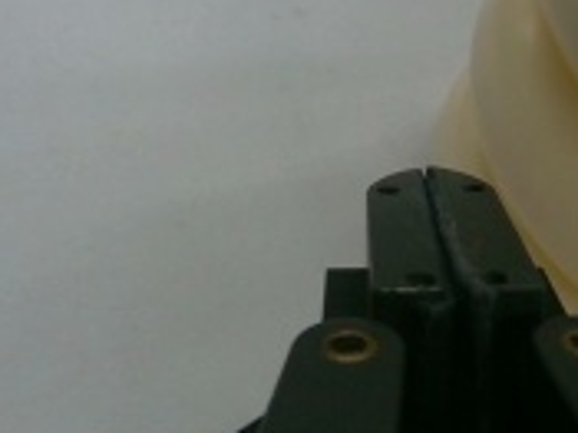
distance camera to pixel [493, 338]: 7.6 centimeters.
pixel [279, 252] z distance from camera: 16.4 centimeters.
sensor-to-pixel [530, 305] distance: 7.7 centimeters.
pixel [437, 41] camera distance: 19.9 centimeters.
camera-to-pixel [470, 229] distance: 9.0 centimeters.
